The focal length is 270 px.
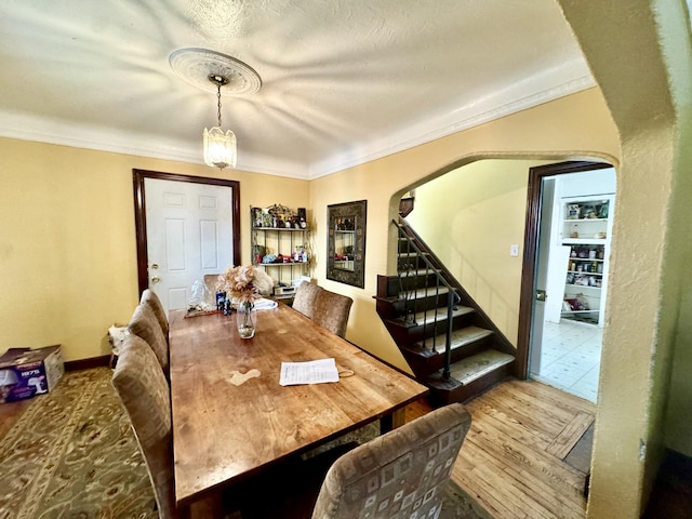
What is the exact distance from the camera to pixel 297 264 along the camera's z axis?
4055 mm

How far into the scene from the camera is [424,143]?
7.91 feet

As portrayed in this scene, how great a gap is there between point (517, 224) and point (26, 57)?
12.8 ft

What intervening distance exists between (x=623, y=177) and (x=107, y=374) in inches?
162

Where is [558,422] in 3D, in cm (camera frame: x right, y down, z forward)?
(166, 127, 209)

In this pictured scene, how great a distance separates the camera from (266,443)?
2.78 feet

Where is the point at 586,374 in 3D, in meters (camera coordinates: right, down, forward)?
(2.56, 1.22, 2.85)

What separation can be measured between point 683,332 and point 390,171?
2.30 metres

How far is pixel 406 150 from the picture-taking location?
2578 mm

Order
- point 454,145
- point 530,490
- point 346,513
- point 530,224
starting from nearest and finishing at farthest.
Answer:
1. point 346,513
2. point 530,490
3. point 454,145
4. point 530,224

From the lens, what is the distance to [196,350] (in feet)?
5.02

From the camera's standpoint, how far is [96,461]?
1.65 m

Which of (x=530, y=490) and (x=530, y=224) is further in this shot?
(x=530, y=224)

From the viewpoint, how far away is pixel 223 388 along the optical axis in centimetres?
115

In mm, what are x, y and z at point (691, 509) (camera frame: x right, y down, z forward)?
(1784, 1292, 1386)

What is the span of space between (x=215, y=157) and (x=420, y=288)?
2589mm

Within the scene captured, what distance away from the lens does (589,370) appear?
9.65 feet

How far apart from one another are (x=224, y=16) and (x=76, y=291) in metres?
2.96

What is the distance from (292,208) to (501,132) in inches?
110

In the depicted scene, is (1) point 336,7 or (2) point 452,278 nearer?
(1) point 336,7

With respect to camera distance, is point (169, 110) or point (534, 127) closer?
point (534, 127)

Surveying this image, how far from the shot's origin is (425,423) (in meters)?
0.67

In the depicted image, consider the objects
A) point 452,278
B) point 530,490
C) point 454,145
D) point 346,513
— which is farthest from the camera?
point 452,278
